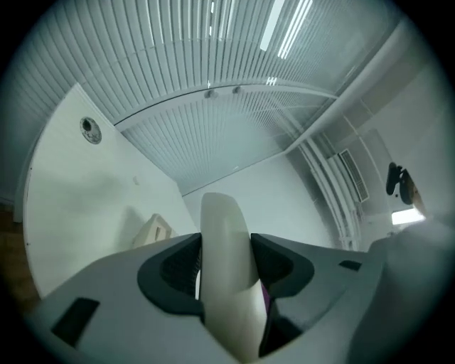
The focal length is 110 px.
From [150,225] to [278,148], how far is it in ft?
4.84

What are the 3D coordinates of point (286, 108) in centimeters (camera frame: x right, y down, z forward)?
(36.0, -46.1, 55.3)

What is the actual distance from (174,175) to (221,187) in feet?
2.22

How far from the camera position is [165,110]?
0.969 ft

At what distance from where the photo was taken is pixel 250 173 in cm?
145.6

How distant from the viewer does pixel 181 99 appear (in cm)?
26.8

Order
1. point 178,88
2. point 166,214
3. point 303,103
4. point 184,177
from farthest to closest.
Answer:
point 184,177, point 303,103, point 166,214, point 178,88

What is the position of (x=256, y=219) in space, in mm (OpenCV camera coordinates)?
(353, 493, 1325)

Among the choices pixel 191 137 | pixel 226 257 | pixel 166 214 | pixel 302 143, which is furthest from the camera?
pixel 302 143

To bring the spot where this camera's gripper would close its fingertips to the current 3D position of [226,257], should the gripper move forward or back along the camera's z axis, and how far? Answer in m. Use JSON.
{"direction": "back", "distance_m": 0.037}

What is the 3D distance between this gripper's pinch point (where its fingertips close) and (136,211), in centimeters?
25.1

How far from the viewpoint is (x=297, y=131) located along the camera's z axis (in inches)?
39.92

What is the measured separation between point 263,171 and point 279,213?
0.65m

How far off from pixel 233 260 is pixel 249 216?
4.362ft

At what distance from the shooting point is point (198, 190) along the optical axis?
1.27 metres

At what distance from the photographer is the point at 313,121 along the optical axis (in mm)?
910

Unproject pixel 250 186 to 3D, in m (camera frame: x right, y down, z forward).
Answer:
(0.288, 0.070, 1.411)

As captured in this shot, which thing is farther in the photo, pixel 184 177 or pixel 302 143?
pixel 302 143

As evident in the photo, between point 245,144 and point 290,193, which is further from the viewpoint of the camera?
point 290,193

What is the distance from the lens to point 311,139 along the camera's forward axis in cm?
135.4

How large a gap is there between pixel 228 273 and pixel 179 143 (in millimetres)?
549

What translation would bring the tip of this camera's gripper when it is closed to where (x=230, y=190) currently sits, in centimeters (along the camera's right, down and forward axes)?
(1.4, 5.8, 123.4)

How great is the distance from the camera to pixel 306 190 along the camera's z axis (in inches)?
66.20

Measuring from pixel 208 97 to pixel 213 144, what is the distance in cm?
33.0

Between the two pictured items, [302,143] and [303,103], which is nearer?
[303,103]

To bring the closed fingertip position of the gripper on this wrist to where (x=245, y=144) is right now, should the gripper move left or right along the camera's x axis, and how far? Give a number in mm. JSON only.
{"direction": "right", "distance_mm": 121}

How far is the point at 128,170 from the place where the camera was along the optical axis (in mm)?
229
